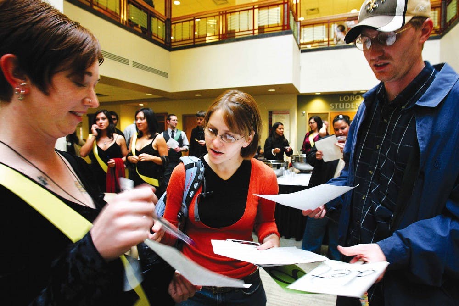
true distance the white paper at x=265, y=253 to the woman wearing eyeglasses at x=312, y=134 (mm): 3283
lens-to-black-rimmed eyeglasses at x=380, y=38 distance (mm): 884
the woman wearing eyeglasses at x=312, y=134 depth from viewpoint (mm): 3873
the white paper at x=265, y=253 measured length (mm): 271
